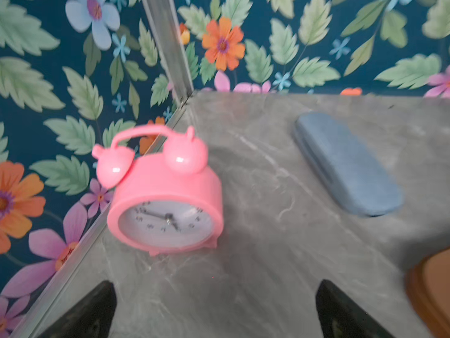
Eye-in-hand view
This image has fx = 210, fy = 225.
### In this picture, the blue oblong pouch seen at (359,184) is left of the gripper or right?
right

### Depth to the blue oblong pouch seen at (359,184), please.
21.4 cm

